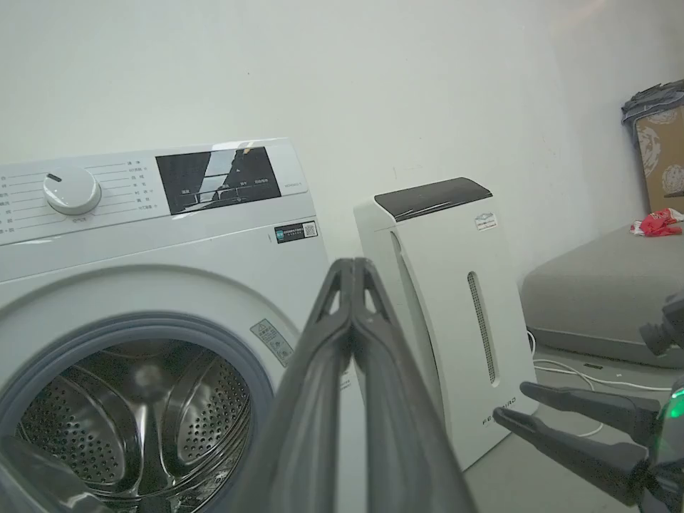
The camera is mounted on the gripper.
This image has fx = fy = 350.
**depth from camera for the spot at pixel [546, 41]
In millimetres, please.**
The z-distance from the camera to the spot at pixel [546, 41] is 1550 millimetres.

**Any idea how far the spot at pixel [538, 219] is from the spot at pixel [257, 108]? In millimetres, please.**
The straight-line distance between the spot at pixel [538, 219] and the spot at pixel [257, 108] is 1264 millimetres.

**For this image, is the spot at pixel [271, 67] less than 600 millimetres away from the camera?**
No.

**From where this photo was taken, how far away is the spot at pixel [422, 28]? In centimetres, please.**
The camera sees the spot at pixel [422, 28] at a depth of 125.7 centimetres.

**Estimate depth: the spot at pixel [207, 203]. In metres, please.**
The spot at pixel [207, 203] sits 0.477 metres from the camera.

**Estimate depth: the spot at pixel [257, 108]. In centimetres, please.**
The spot at pixel [257, 108] sits 100.7 centimetres from the camera.

